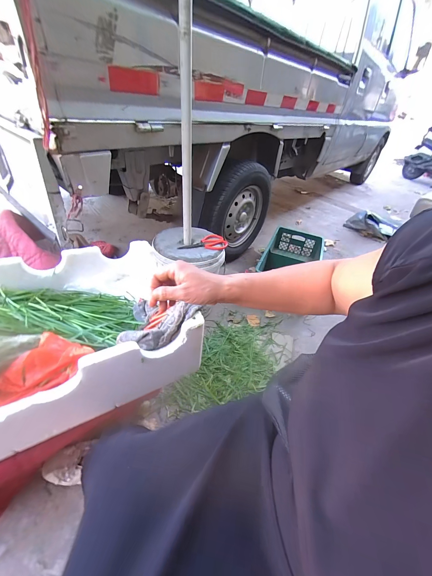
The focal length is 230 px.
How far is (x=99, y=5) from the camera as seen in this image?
51.8cm

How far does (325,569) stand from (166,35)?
1.068 meters

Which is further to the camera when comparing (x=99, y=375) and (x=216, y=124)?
(x=216, y=124)

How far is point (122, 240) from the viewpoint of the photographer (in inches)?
65.19

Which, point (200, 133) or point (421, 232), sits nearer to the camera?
point (421, 232)

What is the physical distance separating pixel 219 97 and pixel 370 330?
1013mm

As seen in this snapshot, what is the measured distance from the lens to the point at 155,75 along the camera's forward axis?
0.672 meters

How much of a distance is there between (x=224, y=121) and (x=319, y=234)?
146.3 centimetres

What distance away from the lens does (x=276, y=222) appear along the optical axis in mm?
2164

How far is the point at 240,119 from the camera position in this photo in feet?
3.339

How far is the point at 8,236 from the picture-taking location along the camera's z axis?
0.755 metres

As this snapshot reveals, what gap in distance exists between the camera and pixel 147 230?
1.739 m

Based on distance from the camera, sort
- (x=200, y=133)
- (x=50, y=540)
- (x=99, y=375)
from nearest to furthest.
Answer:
(x=99, y=375) < (x=50, y=540) < (x=200, y=133)

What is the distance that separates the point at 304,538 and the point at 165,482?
0.586 feet

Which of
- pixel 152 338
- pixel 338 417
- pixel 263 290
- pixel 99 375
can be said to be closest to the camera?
pixel 338 417

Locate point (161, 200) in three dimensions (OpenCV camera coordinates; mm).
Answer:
(-499, -800, 2136)

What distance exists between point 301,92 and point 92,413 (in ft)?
5.940

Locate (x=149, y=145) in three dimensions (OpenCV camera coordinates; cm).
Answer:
(-21.9, -47.5, 77.5)

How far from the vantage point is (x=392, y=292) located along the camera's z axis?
0.188 m

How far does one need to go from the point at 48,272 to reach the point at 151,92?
606 mm

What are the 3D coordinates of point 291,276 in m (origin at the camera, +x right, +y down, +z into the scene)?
(0.124, -0.020, 0.386)

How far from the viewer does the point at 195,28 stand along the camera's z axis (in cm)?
69.7

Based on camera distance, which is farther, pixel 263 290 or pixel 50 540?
pixel 50 540
